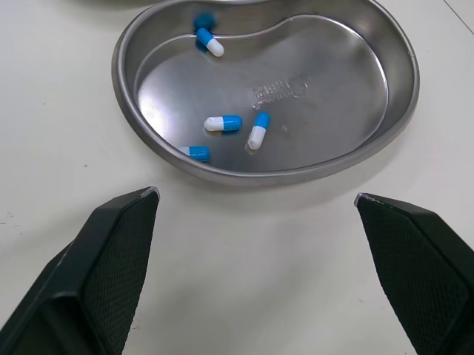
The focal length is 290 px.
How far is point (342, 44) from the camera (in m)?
0.194
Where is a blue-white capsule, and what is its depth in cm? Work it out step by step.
Position in the image: (206, 38)
Edges: (197, 30), (222, 54)
Apparent size = √((222 − 197)² + (54 − 30)²) = 35 px
Physical size ≈ 2.1 cm
Depth = focal length × physical size / apparent size = 290 × 2.1 / 35 = 17.4 cm
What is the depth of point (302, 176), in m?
0.125
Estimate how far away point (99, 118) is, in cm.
15.0
